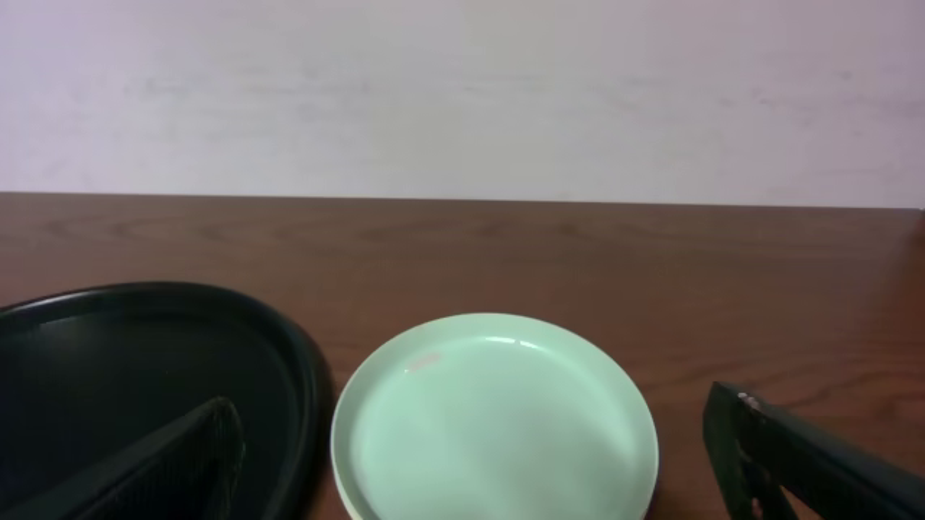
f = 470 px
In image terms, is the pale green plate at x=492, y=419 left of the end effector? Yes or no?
no
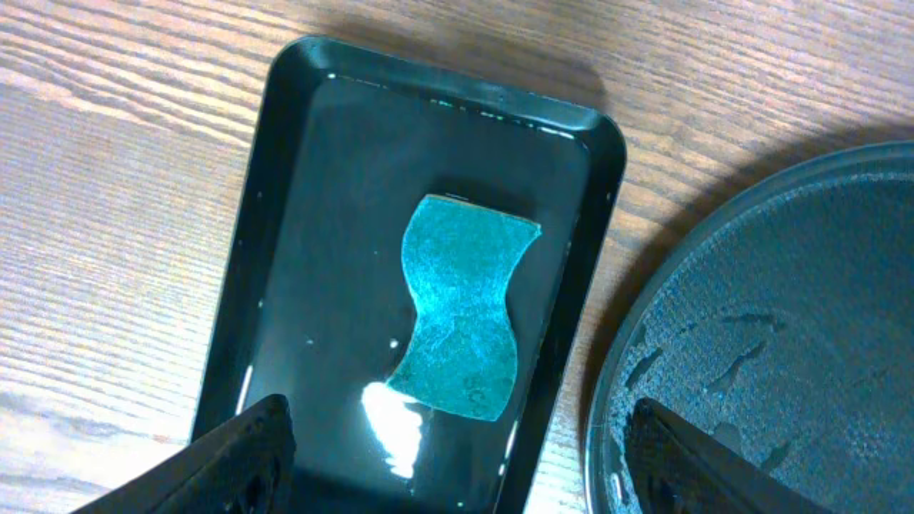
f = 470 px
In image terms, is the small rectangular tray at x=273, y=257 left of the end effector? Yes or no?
yes
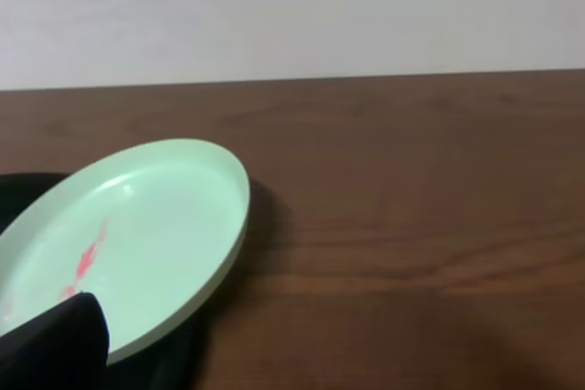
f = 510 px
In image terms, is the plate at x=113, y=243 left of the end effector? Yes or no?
yes
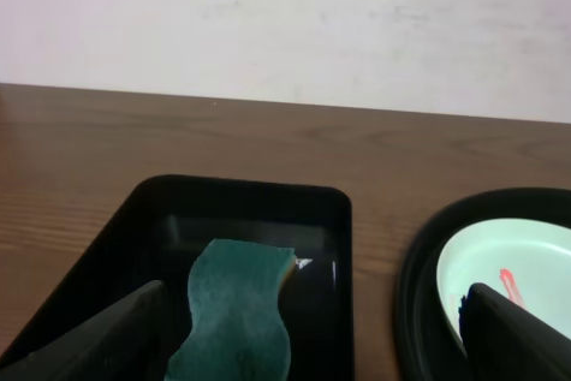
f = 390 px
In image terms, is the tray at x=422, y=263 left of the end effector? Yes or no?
no
